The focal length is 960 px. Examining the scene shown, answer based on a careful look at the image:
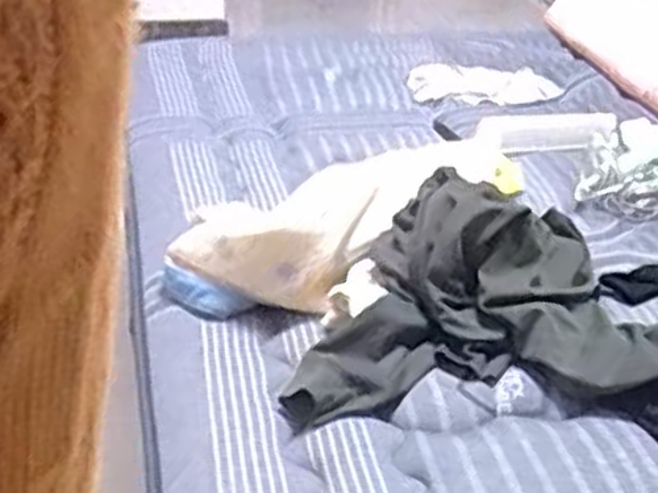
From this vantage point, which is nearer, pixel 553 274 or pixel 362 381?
pixel 362 381

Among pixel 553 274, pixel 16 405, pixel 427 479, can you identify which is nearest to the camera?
pixel 16 405

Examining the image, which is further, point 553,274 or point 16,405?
point 553,274

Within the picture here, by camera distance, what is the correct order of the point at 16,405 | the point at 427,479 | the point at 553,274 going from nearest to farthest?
the point at 16,405
the point at 427,479
the point at 553,274

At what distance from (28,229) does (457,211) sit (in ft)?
3.269

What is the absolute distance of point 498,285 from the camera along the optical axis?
3.536 ft

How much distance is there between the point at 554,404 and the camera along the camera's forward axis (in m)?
0.991

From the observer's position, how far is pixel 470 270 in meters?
1.087

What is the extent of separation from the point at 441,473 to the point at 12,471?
0.791 metres

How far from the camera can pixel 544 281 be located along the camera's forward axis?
3.718 ft

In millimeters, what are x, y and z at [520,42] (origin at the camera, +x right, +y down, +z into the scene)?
(408, -430, 2016)

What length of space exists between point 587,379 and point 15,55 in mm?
943

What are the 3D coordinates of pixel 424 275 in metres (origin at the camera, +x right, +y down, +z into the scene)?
(0.110, 0.033, 1.087)

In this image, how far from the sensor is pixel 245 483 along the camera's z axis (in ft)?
2.944

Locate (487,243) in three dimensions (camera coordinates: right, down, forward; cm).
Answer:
(18.7, -0.3, 111.1)

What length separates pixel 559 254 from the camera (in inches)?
45.72

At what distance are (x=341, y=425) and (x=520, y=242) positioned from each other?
0.316m

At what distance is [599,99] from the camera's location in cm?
175.3

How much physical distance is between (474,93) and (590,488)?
100.6 cm

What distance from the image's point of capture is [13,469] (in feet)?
0.514

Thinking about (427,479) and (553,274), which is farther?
(553,274)

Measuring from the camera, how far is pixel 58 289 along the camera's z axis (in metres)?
0.149

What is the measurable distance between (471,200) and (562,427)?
0.978 feet
